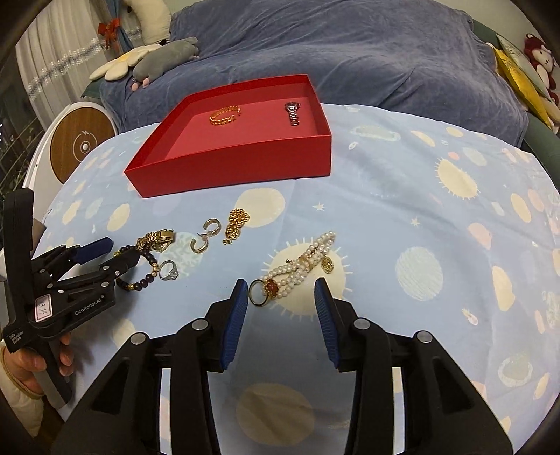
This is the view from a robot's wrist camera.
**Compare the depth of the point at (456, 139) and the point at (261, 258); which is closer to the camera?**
point at (261, 258)

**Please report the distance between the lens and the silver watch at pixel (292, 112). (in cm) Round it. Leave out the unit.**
31

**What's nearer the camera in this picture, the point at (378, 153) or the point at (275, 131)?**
point at (378, 153)

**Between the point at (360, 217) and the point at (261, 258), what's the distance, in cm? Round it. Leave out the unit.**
9

